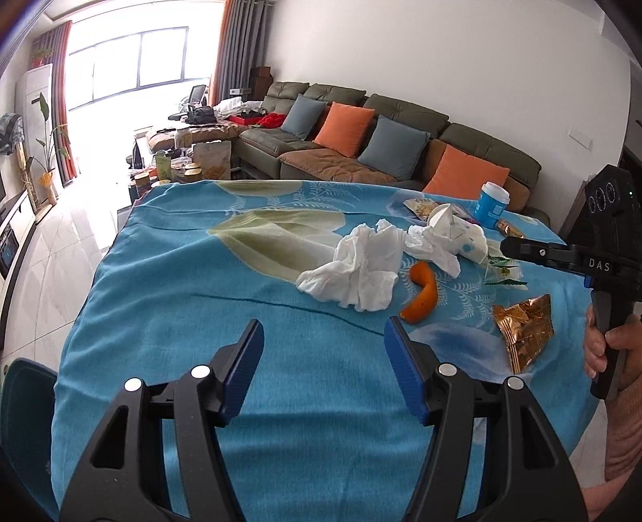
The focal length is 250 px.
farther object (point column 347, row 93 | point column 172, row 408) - Point column 347, row 93
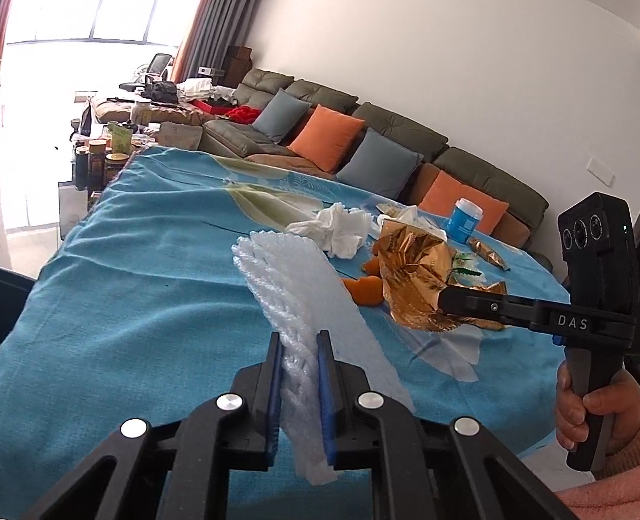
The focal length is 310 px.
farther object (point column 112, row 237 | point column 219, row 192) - Point column 219, row 192
